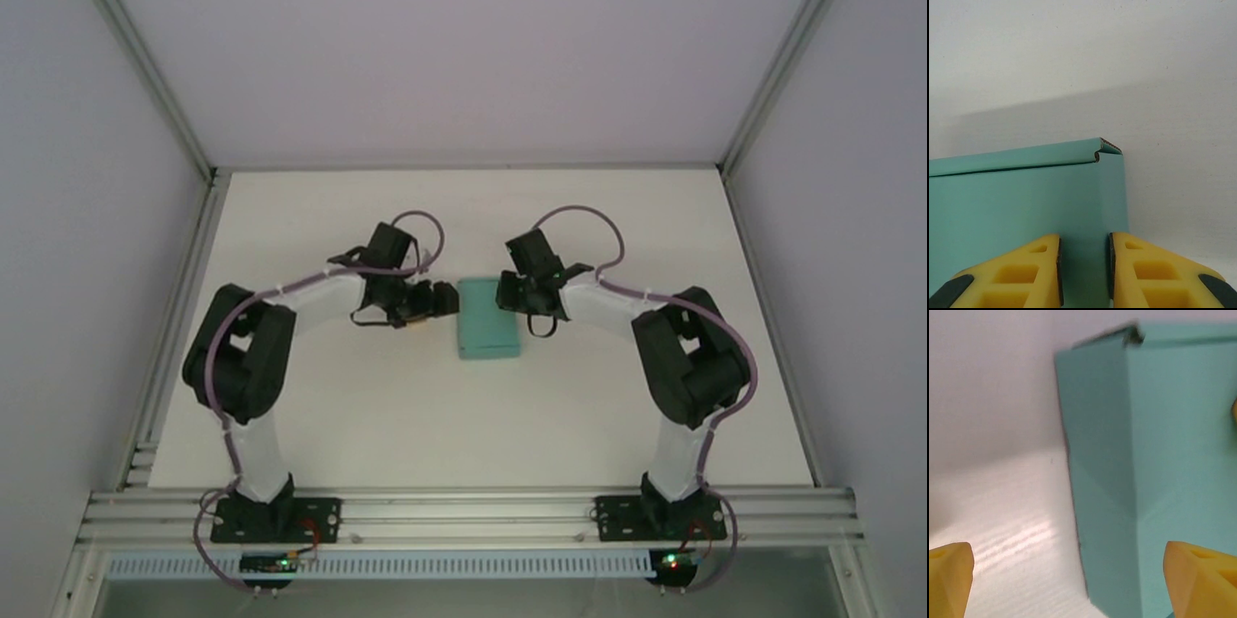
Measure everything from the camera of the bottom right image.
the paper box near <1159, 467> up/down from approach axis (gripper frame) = Up by 2 cm.
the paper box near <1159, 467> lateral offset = Right by 4 cm.
